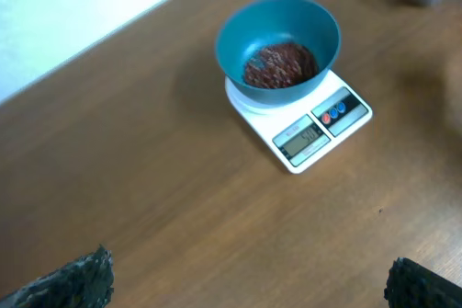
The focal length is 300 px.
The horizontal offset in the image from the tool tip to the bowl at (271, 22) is 2.5 centimeters right.
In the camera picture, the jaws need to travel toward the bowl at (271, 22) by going up.
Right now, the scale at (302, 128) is 35.8 centimeters from the gripper tips.
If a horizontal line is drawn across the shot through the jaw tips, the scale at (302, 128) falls above it.
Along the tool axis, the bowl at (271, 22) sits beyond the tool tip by 43.8 centimeters.
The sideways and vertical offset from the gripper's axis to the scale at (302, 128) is 6.9 centimeters right and 7.0 centimeters down.
